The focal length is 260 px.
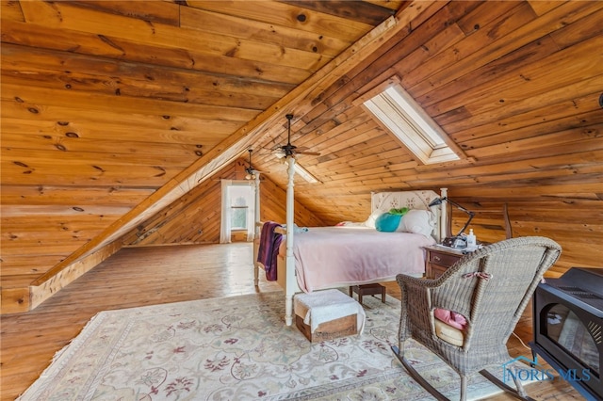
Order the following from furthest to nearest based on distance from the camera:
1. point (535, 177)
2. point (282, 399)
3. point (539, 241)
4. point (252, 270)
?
1. point (252, 270)
2. point (535, 177)
3. point (282, 399)
4. point (539, 241)

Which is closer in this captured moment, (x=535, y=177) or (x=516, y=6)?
(x=516, y=6)

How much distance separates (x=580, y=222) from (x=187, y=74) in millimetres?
3721

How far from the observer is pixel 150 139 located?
6.11 ft

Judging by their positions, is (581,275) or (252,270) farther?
(252,270)

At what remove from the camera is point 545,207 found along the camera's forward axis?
267 cm

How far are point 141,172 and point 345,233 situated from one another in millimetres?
2353

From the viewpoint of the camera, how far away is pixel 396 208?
4191mm

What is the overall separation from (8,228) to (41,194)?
1.94 feet

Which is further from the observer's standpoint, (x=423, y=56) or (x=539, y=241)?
(x=423, y=56)

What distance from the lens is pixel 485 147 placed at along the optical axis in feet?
8.04

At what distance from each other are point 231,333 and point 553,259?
2.49 m

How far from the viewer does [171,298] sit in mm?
3314

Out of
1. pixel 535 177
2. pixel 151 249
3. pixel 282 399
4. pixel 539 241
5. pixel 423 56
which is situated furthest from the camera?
pixel 151 249

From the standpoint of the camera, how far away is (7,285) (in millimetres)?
2768

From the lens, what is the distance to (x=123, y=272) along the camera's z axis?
14.7 ft

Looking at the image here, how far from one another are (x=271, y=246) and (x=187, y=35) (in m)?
2.31

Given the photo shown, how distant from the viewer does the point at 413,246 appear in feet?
10.7

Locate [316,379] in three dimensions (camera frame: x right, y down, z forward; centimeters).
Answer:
(10, 126, 181)

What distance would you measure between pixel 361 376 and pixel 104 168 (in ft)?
8.05

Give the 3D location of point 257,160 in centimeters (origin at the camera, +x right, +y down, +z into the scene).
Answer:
(-115, -105, 671)

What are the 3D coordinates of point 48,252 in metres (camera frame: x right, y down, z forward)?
(-2.48, 0.51, 2.52)

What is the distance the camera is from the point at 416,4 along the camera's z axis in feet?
4.91
